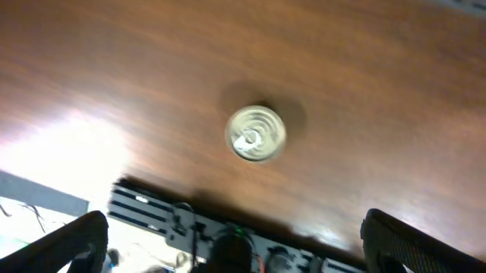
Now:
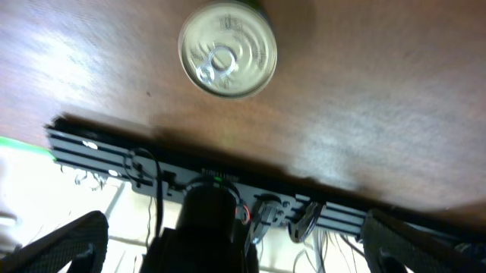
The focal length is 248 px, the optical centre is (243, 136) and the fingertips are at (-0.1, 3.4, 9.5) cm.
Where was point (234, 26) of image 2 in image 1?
[260, 118]
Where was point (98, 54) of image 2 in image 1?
[167, 134]
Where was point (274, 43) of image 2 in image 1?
[284, 128]
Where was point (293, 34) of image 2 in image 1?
[293, 125]
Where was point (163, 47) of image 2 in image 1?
[213, 130]
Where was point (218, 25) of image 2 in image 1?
[250, 117]
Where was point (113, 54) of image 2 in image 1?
[177, 134]
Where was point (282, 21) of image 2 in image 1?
[286, 118]
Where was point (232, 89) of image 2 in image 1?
[257, 155]
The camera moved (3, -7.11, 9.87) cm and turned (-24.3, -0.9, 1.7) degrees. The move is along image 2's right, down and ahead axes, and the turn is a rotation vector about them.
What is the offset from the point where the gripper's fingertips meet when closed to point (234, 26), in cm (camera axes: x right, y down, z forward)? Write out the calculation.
In image 1: (260, 118)
Lens distortion: small
Corrected for the turn = (260, 118) rotated by (24.3, 0.9, -1.7) degrees = (264, 1)
Disparity in x = 264 - 234 = 30 px
Pixels from centre = 264 - 243 = 21 px
Depth = (focal length * move right - pixels from centre * move ahead) / disparity = (248 * 3 - 21 * 9.87) / 30 = (744 - 207.27) / 30 = 536.73 / 30 = 17.9 cm
Right of the camera = (x - centre x) * depth / focal length = (234 - 243) * 17.9 / 248 = -0.6 cm
Down from the camera = (y - centre y) * depth / focal length = (26 - 136) * 17.9 / 248 = -7.9 cm
From the fingertips = (right, down, depth) - fingertips = (-0.6, -7.9, 17.9) - (-0.1, 3.4, 9.5) = (-0.5, -11.3, 8.4) cm
Between the fingers? no
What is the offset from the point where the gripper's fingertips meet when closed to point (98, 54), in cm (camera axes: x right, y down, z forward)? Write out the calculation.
In image 1: (167, 134)
Lens distortion: small
Corrected for the turn = (167, 134) rotated by (24.3, 0.9, -1.7) degrees = (162, 24)
Disparity in x = 162 - 98 = 64 px
Pixels from centre = 162 - 243 = -81 px
Depth = (focal length * move right - pixels from centre * move ahead) / disparity = (248 * 3 - (-81) * 9.87) / 64 = (744 - (-799.47)) / 64 = 1543.47 / 64 = 24.1 cm
Right of the camera ~ -14.3 cm
Down from the camera ~ -8.1 cm
From the fingertips = (right, down, depth) - fingertips = (-14.3, -8.1, 24.1) - (-0.1, 3.4, 9.5) = (-14.2, -11.5, 14.6) cm
Between the fingers? no
